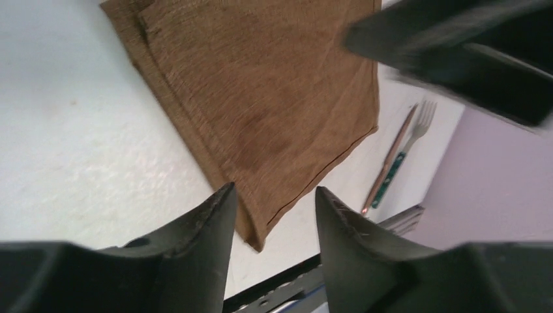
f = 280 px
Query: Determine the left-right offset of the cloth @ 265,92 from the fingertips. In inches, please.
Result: 0.3 in to the left
